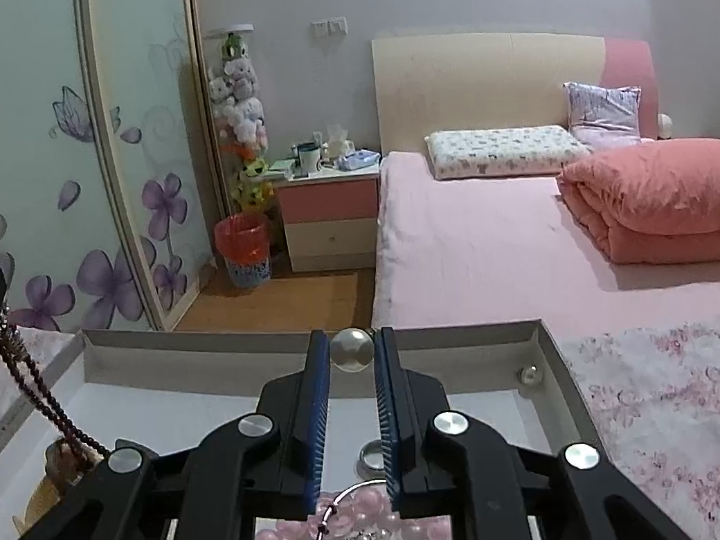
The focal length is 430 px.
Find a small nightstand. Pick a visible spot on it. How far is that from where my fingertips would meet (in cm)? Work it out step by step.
Where the fingertips would meet: pixel (356, 352), depth ≈ 12.9 cm
Small nightstand: pixel (327, 212), depth ≈ 186.0 cm
Forward = object depth - fingertip depth = 186.0 - 12.9 = 173.1 cm
Right of the fingertips ≈ -11.0 cm
Down from the fingertips ≈ -13.6 cm
Total distance = √(forward² + right² + down²) = √(173.1² + (-11.0)² + (-13.6)²) = 174.0 cm
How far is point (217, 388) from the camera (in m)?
0.256
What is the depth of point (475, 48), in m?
1.799
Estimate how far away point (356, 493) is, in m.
0.167
